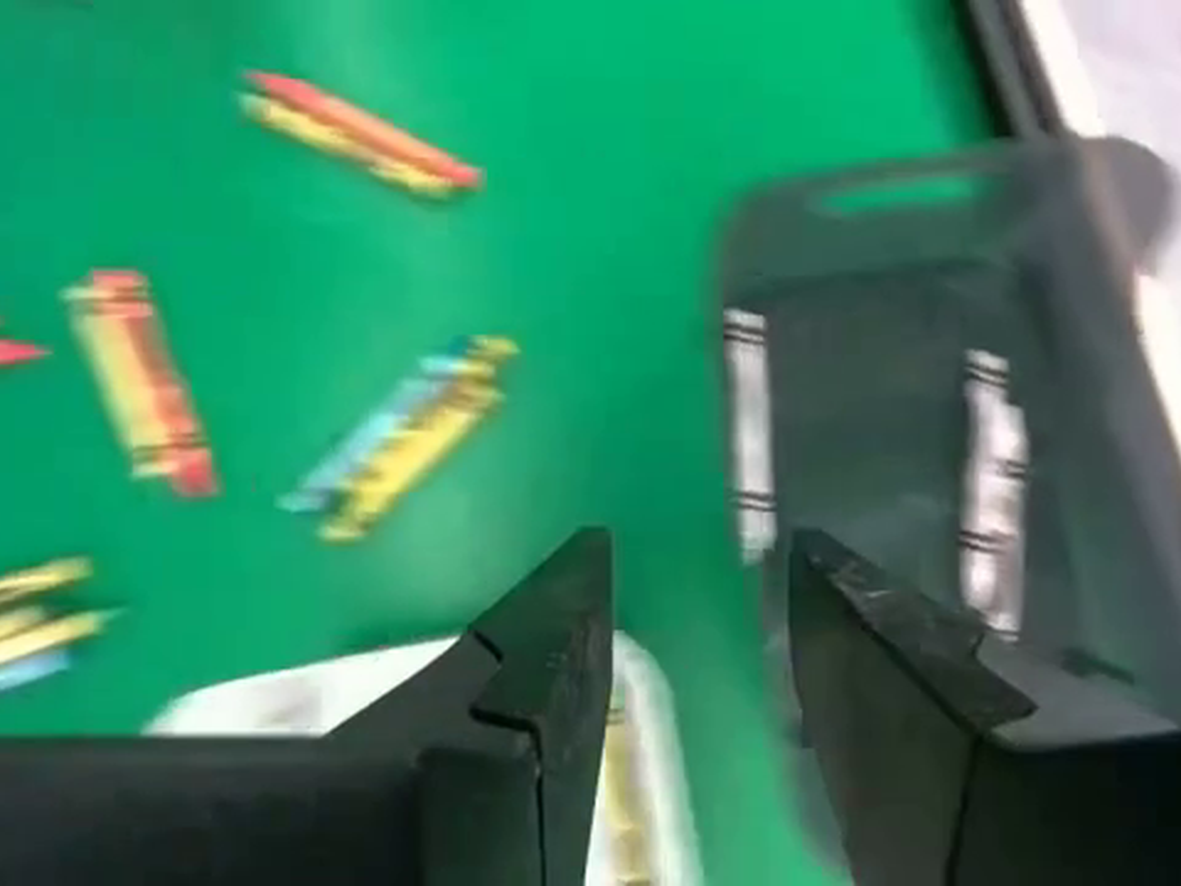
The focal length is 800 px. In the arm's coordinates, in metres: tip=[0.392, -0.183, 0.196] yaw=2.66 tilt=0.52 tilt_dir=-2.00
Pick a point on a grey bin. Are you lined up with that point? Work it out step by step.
Grey bin: pixel (958, 422)
Where the gripper would land: (683, 567)
Gap right in the image ≈ 0.101 m
Gap up in the image ≈ 0.054 m
Image right, in the arm's axes = (cos(yaw), sin(yaw)) = (cos(2.66), sin(2.66)) = (-0.886, 0.463)
Image up, in the arm's axes = (-sin(yaw), cos(yaw)) = (-0.463, -0.886)
Move = gap right · image right + gap up · image up = 0.101 · (-0.886, 0.463) + 0.054 · (-0.463, -0.886) = (-0.114, -0.001) m
Goal = tip + move = (0.392, -0.183) + (-0.114, -0.001) = (0.278, -0.184) m
Distance to move = √((-0.114)² + (-0.001)²) = 0.114 m
Lined up (within 0.02 m)? 0.114 ≥ 0.02, so no
